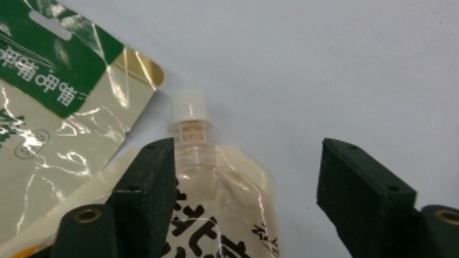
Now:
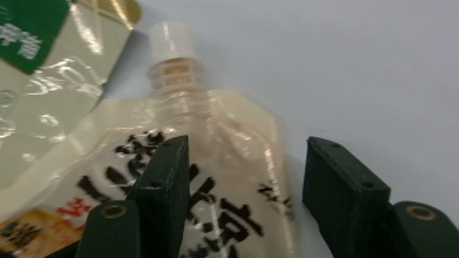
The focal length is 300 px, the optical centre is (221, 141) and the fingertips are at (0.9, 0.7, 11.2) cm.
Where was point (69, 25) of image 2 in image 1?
[103, 81]
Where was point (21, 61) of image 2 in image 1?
[57, 106]
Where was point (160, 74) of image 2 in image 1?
[179, 131]
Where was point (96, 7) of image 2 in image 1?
[127, 69]
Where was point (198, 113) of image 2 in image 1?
[207, 164]
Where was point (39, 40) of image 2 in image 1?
[74, 91]
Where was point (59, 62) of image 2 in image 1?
[91, 110]
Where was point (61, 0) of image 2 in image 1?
[99, 61]
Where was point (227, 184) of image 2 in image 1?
[227, 224]
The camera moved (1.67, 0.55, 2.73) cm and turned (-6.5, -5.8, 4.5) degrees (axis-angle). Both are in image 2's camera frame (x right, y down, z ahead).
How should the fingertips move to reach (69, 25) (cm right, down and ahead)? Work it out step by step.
Match in image 1: (103, 81)
Lens distortion: small
With the camera's turn undone = (103, 81) rotated by (6.5, 5.8, -4.5) degrees = (129, 56)
Parallax in x = 129 - 69 = 60 px
Pixels from centre = 129 - 221 = -92 px
Depth = (focal length * move right - pixels from centre * move ahead) / parallax = (300 * 1.67 - (-92) * 2.73) / 60 = (501 - (-251.16)) / 60 = 752.16 / 60 = 12.5 cm
Right of the camera = (x - centre x) * depth / focal length = (69 - 221) * 12.5 / 300 = -6.3 cm
Down from the camera = (y - centre y) * depth / focal length = (25 - 141) * 12.5 / 300 = -4.8 cm
Offset = (right, down, depth) - fingertips = (-6.3, -4.8, 12.5) - (0.9, 0.7, 11.2) = (-7.2, -5.5, 1.3) cm
Would closing now pinch that exact spot? no
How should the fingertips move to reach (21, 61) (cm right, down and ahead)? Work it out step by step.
Match in image 1: (57, 106)
Lens distortion: small
With the camera's turn undone = (57, 106) rotated by (6.5, 5.8, -4.5) degrees = (89, 85)
Parallax in x = 89 - 21 = 68 px
Pixels from centre = 89 - 221 = -132 px
Depth = (focal length * move right - pixels from centre * move ahead) / parallax = (300 * 1.67 - (-132) * 2.73) / 68 = (501 - (-360.36)) / 68 = 861.36 / 68 = 12.7 cm
Right of the camera = (x - centre x) * depth / focal length = (21 - 221) * 12.7 / 300 = -8.5 cm
Down from the camera = (y - centre y) * depth / focal length = (61 - 141) * 12.7 / 300 = -3.4 cm
Offset = (right, down, depth) - fingertips = (-8.5, -3.4, 12.7) - (0.9, 0.7, 11.2) = (-9.4, -4.1, 1.5) cm
Would closing now pinch that exact spot? no
